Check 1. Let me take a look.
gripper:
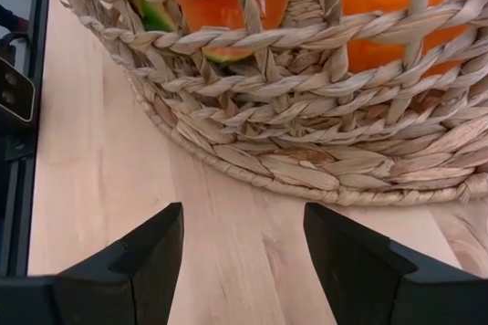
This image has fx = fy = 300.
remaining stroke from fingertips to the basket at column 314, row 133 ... 4.6 centimetres
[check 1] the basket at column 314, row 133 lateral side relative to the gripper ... Right
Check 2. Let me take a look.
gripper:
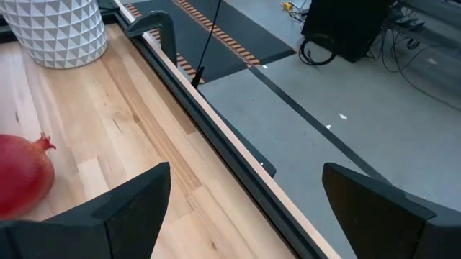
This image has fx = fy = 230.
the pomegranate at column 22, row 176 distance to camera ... 20.9 centimetres
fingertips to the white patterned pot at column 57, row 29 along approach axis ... 28.2 centimetres
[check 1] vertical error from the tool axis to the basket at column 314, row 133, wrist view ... Up by 1.7 centimetres
